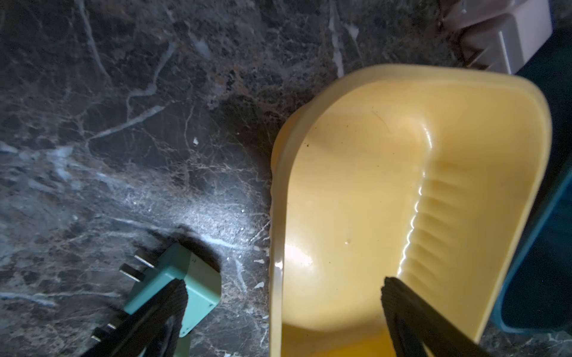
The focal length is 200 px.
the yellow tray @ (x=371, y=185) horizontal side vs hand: right
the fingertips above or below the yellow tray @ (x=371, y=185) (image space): below
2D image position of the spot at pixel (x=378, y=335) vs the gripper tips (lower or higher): lower
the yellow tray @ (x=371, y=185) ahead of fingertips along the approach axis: 0.083 metres
